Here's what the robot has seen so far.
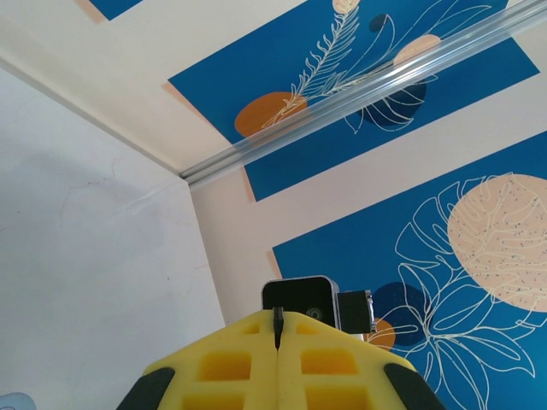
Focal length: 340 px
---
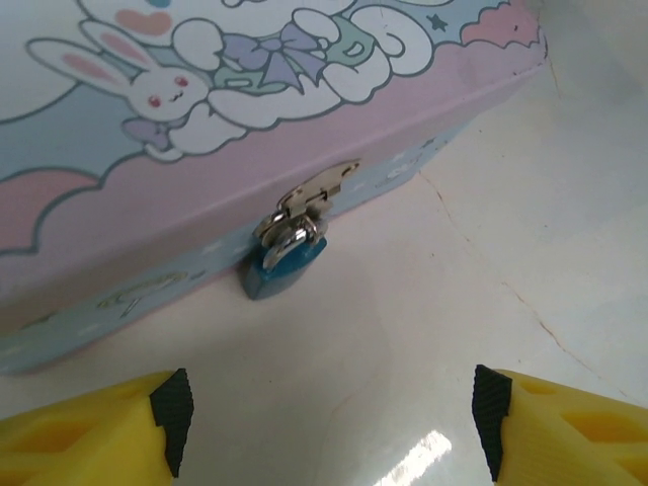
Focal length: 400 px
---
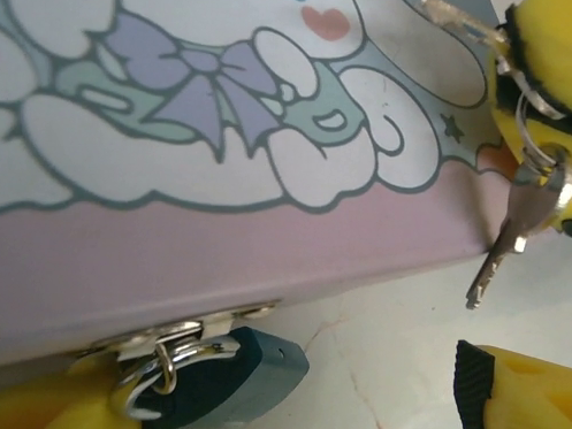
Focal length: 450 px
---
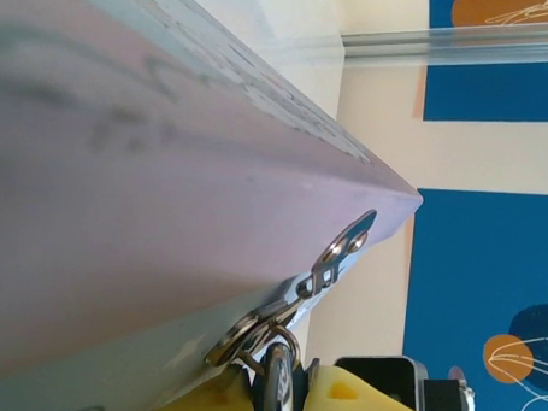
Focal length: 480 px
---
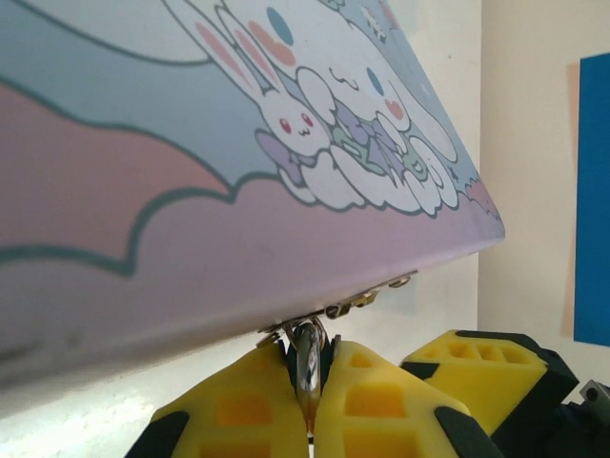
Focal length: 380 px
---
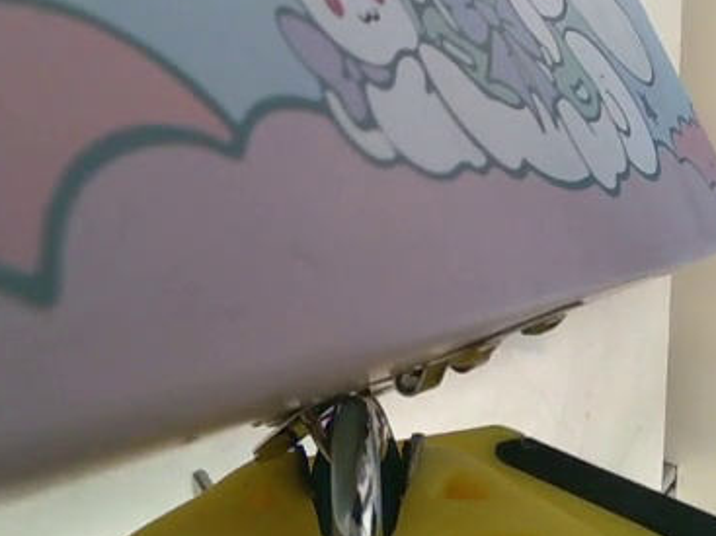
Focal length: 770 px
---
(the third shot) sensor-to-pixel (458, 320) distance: 0.177 metres.
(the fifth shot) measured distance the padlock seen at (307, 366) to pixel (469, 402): 0.133 metres.
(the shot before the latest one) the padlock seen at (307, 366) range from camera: 0.077 metres.
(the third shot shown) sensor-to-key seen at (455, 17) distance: 0.063 metres.
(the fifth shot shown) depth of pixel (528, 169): 0.587 metres.
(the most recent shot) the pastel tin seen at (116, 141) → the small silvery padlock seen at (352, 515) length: 0.040 metres.
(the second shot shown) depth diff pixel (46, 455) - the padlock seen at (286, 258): -0.059 metres.
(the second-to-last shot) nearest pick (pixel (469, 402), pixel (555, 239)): Pixel (469, 402).
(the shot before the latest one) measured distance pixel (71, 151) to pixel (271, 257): 0.032 metres.
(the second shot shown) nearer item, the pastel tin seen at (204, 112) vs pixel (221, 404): The pastel tin seen at (204, 112).
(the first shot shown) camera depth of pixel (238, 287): 0.714 metres.
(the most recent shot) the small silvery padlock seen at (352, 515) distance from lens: 0.072 metres.
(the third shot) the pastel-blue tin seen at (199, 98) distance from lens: 0.050 metres.
